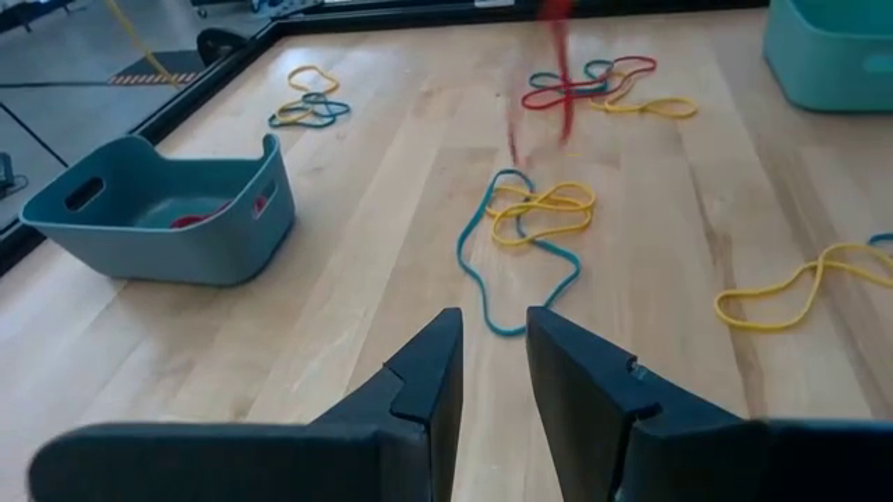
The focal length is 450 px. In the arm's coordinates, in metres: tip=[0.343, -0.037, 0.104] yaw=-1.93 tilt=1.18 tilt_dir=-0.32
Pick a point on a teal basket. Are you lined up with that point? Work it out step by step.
Teal basket: at (109, 208)
Going straight down, the gripper lands: below the picture
Gap right in the picture ≈ -0.275 m
Gap up in the picture ≈ 0.202 m
Picture right, in the arm's axes = (cos(yaw), sin(yaw)) = (cos(-1.93), sin(-1.93)) = (-0.352, -0.936)
Picture up, in the arm's axes = (-sin(yaw), cos(yaw)) = (0.936, -0.352)
Move = gap right * picture right + gap up * picture up = -0.275 * (-0.352, -0.936) + 0.202 * (0.936, -0.352) = (0.286, 0.186) m
Goal = tip + move = (0.343, -0.037) + (0.286, 0.186) = (0.629, 0.149) m
Distance to move = sqrt(0.286^2 + 0.186^2) = 0.341 m
Lined up (within 0.02 m)? 0.341 >= 0.02, so no
